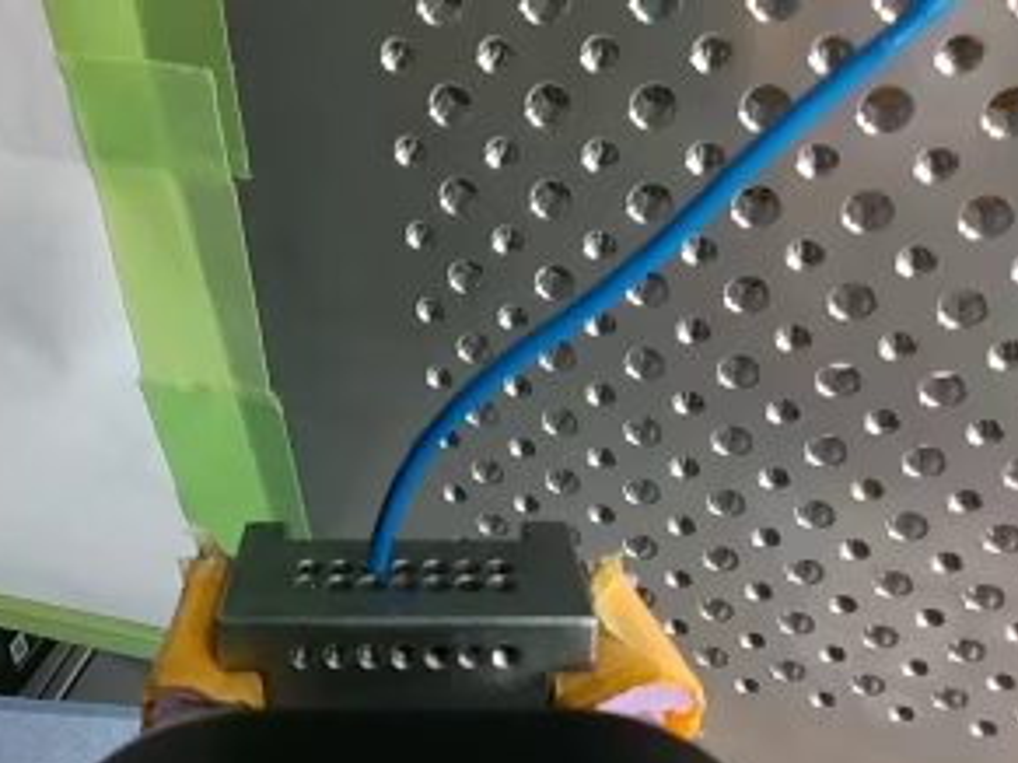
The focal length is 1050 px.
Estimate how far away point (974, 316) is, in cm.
21.0
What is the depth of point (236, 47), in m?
0.224
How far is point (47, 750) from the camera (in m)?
0.428
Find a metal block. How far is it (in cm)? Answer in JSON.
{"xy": [449, 635], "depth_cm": 11.4}
